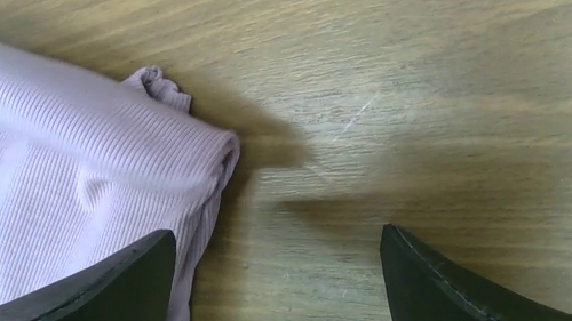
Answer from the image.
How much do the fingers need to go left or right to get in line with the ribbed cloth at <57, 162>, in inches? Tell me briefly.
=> Taken left-right from the claw, the ribbed cloth at <57, 162> is located 3.3 inches left.
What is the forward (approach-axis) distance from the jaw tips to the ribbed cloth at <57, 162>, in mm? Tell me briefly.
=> The approach-axis offset between the TCP and the ribbed cloth at <57, 162> is 34 millimetres.
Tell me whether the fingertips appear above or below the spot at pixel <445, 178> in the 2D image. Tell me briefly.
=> The fingertips appear below the spot at pixel <445, 178> in the 2D image.
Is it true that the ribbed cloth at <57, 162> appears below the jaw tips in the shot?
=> No.
